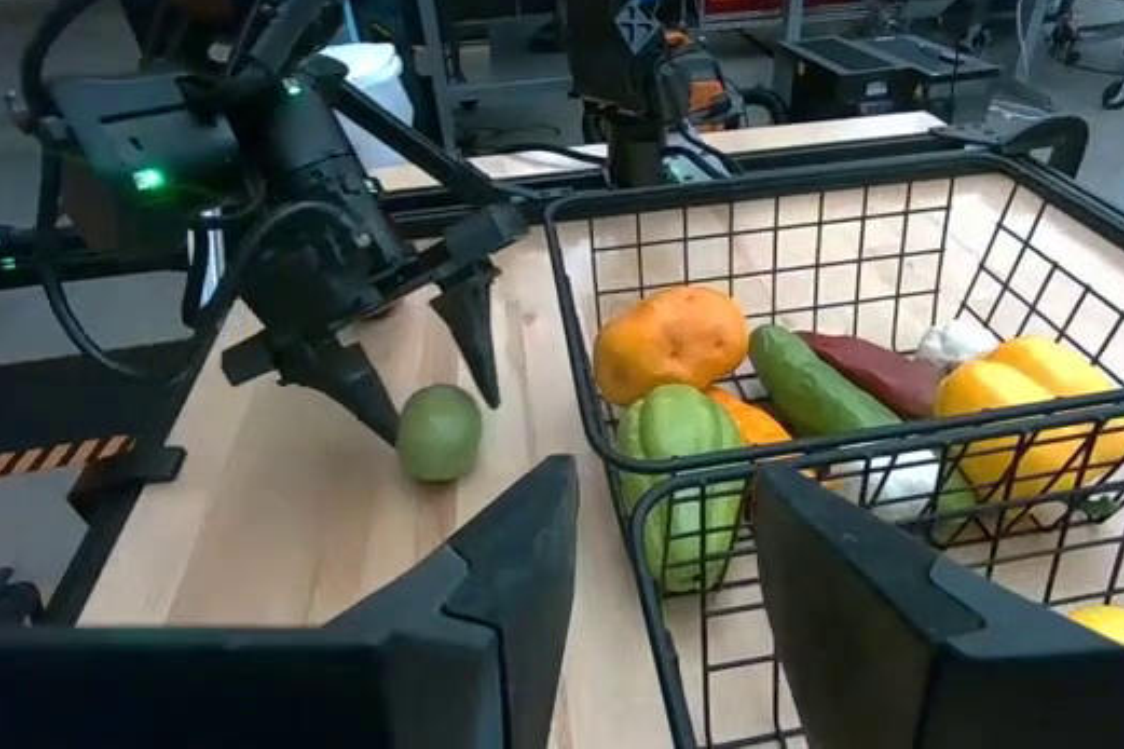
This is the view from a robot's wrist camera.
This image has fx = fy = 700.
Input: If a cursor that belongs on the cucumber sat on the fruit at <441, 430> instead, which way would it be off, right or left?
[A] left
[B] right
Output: [A] left
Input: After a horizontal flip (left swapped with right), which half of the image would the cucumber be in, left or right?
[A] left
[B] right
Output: [A] left
